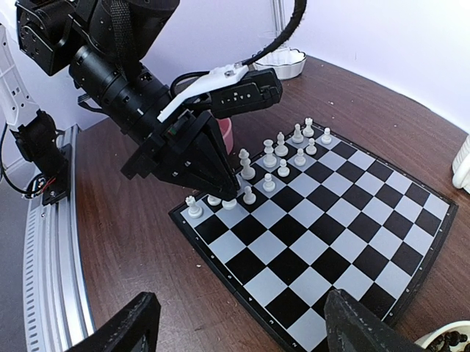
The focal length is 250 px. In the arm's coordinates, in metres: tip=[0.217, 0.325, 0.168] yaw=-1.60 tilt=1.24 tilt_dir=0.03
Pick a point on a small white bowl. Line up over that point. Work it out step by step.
Small white bowl: at (427, 339)
Going straight down, the gripper lands at: (267, 348)
Error right in the image ≈ 0.145 m
Error up in the image ≈ -0.027 m (measured in the arm's xy plane; from this camera angle, the point appears above the landing spot)
Image right, in the arm's axes = (cos(yaw), sin(yaw)) = (cos(-1.60), sin(-1.60)) = (-0.029, -1.000)
Image up, in the arm's axes = (-sin(yaw), cos(yaw)) = (1.000, -0.029)
Move = error right × image right + error up × image up = 0.145 × (-0.029, -1.000) + (-0.027) × (1.000, -0.029) = (-0.031, -0.144) m
Goal = tip + move = (0.217, 0.325) + (-0.031, -0.144) = (0.186, 0.181) m
Length of the move = √((-0.031)² + (-0.144)²) = 0.147 m
Lined up before moving (within 0.02 m)? 0.147 ≥ 0.02, so no
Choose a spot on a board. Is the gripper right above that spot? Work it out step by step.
Board: at (349, 224)
Going straight down, the gripper lands at: (267, 348)
Error right in the image ≈ 0.104 m
Error up in the image ≈ 0.123 m
Image right, in the arm's axes = (cos(yaw), sin(yaw)) = (cos(-1.60), sin(-1.60)) = (-0.029, -1.000)
Image up, in the arm's axes = (-sin(yaw), cos(yaw)) = (1.000, -0.029)
Move = error right × image right + error up × image up = 0.104 × (-0.029, -1.000) + 0.123 × (1.000, -0.029) = (0.120, -0.108) m
Goal = tip + move = (0.217, 0.325) + (0.120, -0.108) = (0.337, 0.217) m
Length of the move = √(0.120² + (-0.108)²) = 0.161 m
Lined up (within 0.02 m)? 0.161 ≥ 0.02, so no
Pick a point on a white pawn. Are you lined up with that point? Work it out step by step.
White pawn: at (307, 132)
Going straight down, the gripper lands at: (267, 348)
Error right in the image ≈ 0.088 m
Error up in the image ≈ 0.292 m
Image right, in the arm's axes = (cos(yaw), sin(yaw)) = (cos(-1.60), sin(-1.60)) = (-0.029, -1.000)
Image up, in the arm's axes = (-sin(yaw), cos(yaw)) = (1.000, -0.029)
Move = error right × image right + error up × image up = 0.088 × (-0.029, -1.000) + 0.292 × (1.000, -0.029) = (0.289, -0.096) m
Goal = tip + move = (0.217, 0.325) + (0.289, -0.096) = (0.506, 0.229) m
Length of the move = √(0.289² + (-0.096)²) = 0.305 m
Lined up (within 0.02 m)? 0.305 ≥ 0.02, so no
